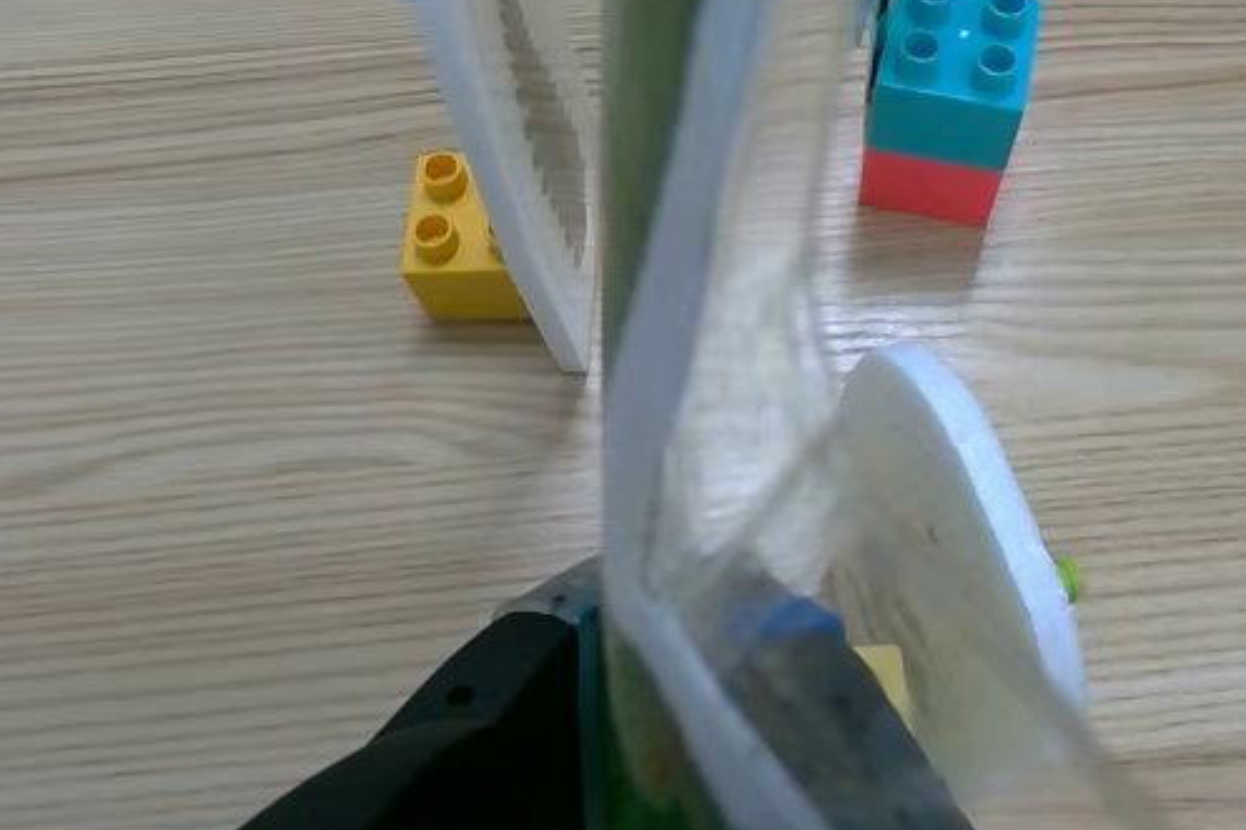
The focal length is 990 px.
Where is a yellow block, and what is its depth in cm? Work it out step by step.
Location: (452, 267)
Edge pixels: (414, 171), (475, 320)
Apparent span = √((475 − 414)² + (320 − 171)²) = 161 px
Real span ≈ 3.6 cm
Distance from the camera = focal length × real span ÷ apparent span = 990 × 3.6 ÷ 161 = 22.1 cm
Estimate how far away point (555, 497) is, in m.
0.218
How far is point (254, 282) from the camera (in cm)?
23.3
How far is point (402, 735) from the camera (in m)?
0.086
